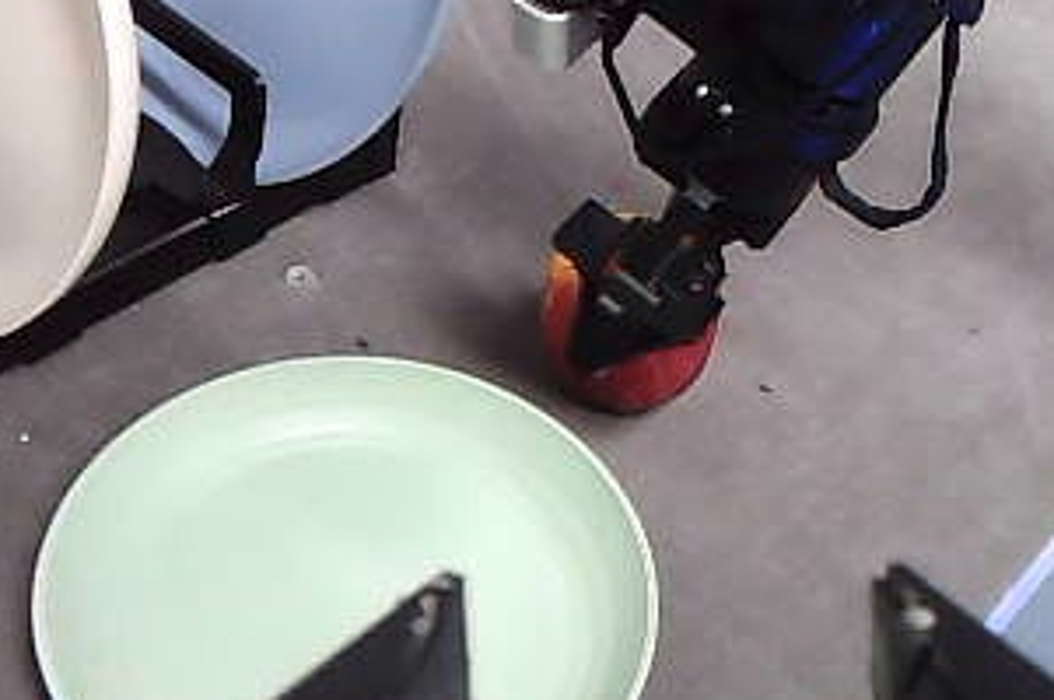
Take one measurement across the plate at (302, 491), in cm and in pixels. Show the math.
Actual size ~ 20.3 cm
Edge pixels: (43, 543), (652, 634)
Size in the image = sqrt((652 - 43)**2 + (634 - 543)**2) = 616 px
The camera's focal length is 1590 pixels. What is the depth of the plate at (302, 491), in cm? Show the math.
Depth = focal length * actual size / size in the image = 1590 * 20.3 / 616 = 52.4 cm
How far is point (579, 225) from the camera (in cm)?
58.6
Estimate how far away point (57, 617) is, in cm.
50.6
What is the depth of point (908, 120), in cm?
81.5
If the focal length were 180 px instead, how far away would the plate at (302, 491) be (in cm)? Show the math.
Depth = focal length * actual size / size in the image = 180 * 20.3 / 616 = 5.9 cm
